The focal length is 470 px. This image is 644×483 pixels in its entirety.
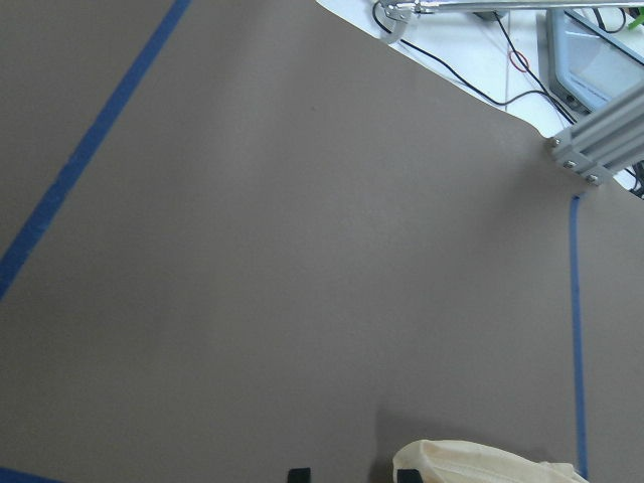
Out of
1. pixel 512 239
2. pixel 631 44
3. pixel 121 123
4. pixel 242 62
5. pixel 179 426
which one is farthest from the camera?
pixel 631 44

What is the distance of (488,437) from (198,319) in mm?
209

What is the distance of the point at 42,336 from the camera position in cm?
22.9

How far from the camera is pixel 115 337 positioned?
0.796ft

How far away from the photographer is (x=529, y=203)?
1.427 feet

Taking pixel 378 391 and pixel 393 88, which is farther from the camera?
pixel 393 88

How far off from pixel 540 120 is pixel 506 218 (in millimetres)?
372

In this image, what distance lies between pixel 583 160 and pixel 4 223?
0.481 m

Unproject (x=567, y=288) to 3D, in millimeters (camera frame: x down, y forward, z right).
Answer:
(39, 412, 215)

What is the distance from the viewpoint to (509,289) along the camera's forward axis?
1.250 ft

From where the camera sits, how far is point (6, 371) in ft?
0.712

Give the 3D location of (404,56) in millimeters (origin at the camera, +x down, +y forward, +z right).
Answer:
(-175, 438, 76)

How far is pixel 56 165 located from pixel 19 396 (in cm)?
12.5

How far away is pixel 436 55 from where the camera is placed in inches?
25.70

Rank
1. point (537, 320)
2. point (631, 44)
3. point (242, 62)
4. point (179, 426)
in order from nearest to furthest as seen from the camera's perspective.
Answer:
point (179, 426) < point (242, 62) < point (537, 320) < point (631, 44)

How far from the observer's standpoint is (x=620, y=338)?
1.370 feet

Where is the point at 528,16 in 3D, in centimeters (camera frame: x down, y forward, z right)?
(-39.9, 81.7, 36.1)

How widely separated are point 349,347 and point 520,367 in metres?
0.146

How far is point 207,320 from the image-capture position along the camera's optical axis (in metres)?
0.267

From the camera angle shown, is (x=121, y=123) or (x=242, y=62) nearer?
(x=121, y=123)

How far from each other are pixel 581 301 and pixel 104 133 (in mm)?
402

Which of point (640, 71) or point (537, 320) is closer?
point (537, 320)

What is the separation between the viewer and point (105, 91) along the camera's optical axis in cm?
29.3
